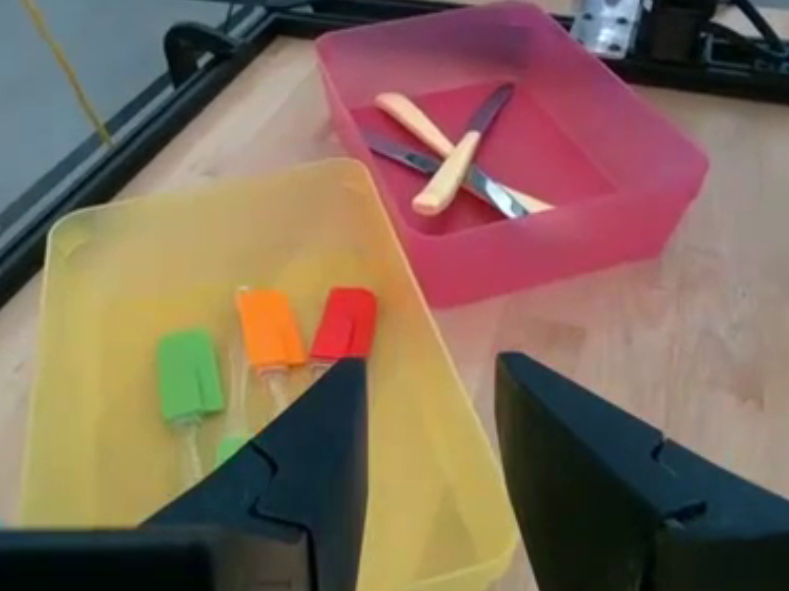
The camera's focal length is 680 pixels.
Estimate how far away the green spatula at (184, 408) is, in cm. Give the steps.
Physical size ≈ 3.4 cm
Edge pixels: (162, 412), (224, 402)
Apparent size = √((224 − 162)² + (412 − 402)²) = 63 px
Distance from the camera = focal length × physical size ÷ apparent size = 680 × 3.4 ÷ 63 = 36.7 cm
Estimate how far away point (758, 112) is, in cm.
56.9
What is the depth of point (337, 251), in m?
0.452
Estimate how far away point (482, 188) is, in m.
0.483
